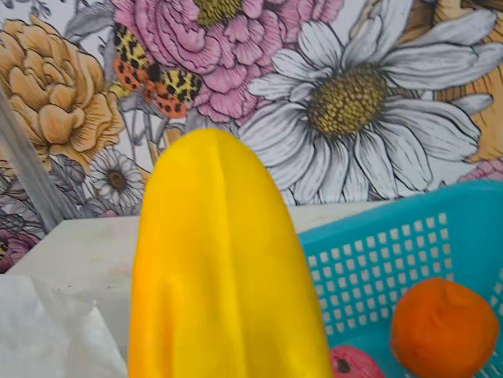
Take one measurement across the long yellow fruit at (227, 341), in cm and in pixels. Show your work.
Real size ~ 3.7 cm
Opposite edges: (130, 345), (325, 338)
Size in the image = sqrt((325 - 130)**2 + (345 - 338)**2) = 195 px
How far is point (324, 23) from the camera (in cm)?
45.4
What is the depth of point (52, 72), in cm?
64.8
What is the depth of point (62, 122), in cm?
70.7
